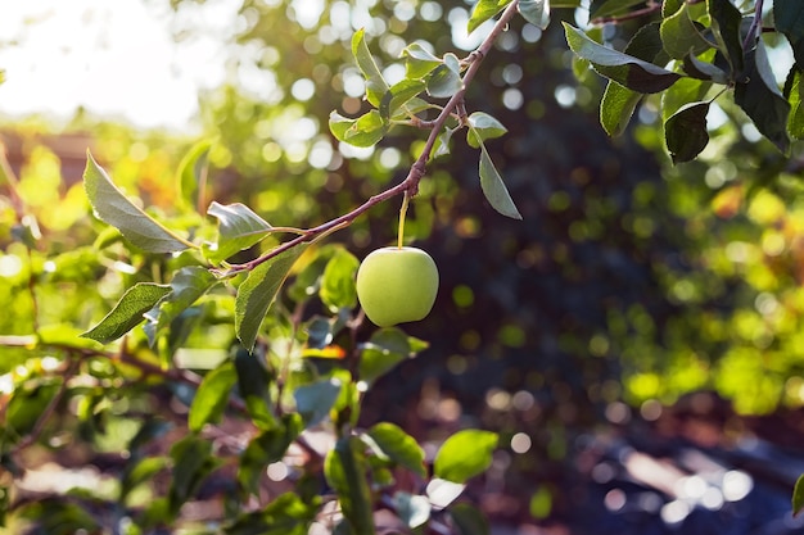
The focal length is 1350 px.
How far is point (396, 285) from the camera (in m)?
1.108
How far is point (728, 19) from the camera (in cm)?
98.4
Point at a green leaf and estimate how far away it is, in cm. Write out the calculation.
Location: (619, 64)
Edges: (567, 39), (669, 86)
Size in the image = sqrt((669 - 567)**2 + (86 - 39)**2) = 112 px
Real size ~ 8.4 cm
Depth = focal length * real size / size in the image = 1350 * 8.4 / 112 = 101.2 cm
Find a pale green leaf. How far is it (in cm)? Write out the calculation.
Location: (127, 213)
Edges: (84, 175), (174, 252)
Size in the image = sqrt((174 - 84)**2 + (252 - 175)**2) = 118 px
Real size ~ 9.6 cm
Depth = focal length * real size / size in the image = 1350 * 9.6 / 118 = 109.8 cm
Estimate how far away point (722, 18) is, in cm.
98.2
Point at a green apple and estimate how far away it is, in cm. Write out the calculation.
Location: (397, 285)
Edges: (361, 305), (434, 264)
Size in the image = sqrt((434 - 361)**2 + (305 - 264)**2) = 84 px
Real size ~ 6.9 cm
Depth = focal length * real size / size in the image = 1350 * 6.9 / 84 = 110.9 cm
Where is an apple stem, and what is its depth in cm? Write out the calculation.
Location: (402, 218)
Edges: (398, 248), (406, 190)
Size in the image = sqrt((406 - 398)**2 + (248 - 190)**2) = 59 px
Real size ~ 4.6 cm
Depth = focal length * real size / size in the image = 1350 * 4.6 / 59 = 105.3 cm
